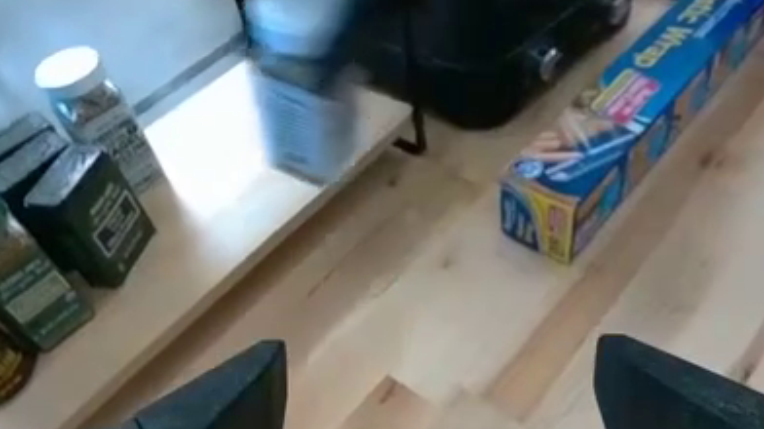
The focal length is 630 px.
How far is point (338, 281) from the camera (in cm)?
46.4
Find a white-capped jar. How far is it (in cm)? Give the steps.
Pixel: (94, 114)
Endpoints: (57, 53), (141, 189)
Size in the image = √((141 − 57)² + (189 − 53)²) = 160 px
True size ≈ 11.1 cm
Depth = focal length × true size / size in the image = 630 × 11.1 / 160 = 43.7 cm
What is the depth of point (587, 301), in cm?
41.5
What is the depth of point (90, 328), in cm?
41.5
